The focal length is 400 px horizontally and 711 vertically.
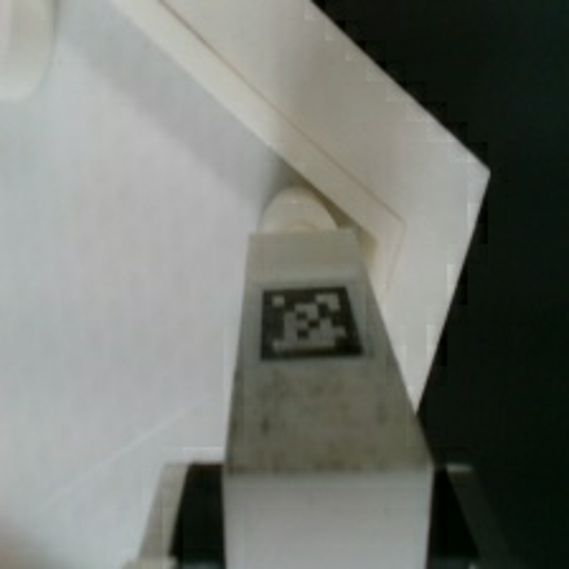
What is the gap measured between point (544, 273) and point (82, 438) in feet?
0.615

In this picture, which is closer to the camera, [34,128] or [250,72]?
[250,72]

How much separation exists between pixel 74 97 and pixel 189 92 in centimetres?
4.1

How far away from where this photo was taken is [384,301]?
0.434 ft

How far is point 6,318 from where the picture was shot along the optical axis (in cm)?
15.5

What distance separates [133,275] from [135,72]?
4.2cm

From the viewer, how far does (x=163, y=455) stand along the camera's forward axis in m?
0.163

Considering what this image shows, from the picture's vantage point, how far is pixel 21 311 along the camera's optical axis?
15.4cm

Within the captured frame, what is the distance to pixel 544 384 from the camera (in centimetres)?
16.5

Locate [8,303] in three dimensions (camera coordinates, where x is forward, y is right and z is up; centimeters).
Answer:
(15.4, -10.7, -0.5)

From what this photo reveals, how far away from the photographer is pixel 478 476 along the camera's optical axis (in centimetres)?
16.9

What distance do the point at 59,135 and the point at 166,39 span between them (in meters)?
0.054

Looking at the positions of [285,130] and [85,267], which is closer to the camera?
[285,130]

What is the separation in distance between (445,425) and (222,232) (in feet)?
0.331

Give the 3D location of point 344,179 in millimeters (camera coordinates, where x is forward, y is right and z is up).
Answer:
(127, 18, 18)

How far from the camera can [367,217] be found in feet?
0.423

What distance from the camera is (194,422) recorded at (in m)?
0.162

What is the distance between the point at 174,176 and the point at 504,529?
0.159 m

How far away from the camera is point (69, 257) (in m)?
0.152

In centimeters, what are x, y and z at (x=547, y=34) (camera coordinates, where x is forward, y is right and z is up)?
(14.9, 9.6, 5.1)
